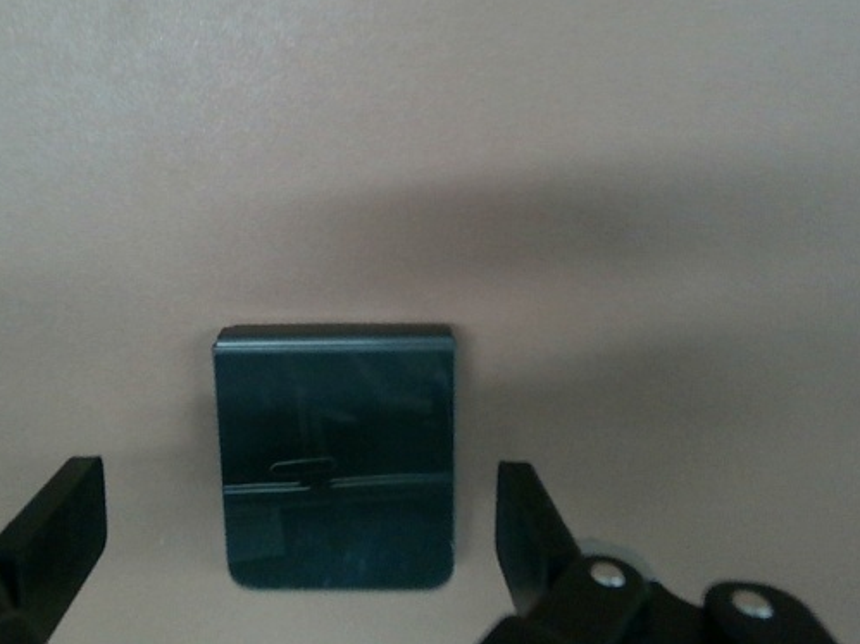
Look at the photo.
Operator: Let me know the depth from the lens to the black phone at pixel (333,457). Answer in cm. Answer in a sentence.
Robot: The range from the camera to the black phone at pixel (333,457) is 19.5 cm.
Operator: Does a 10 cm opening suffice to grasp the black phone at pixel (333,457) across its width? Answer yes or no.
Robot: yes
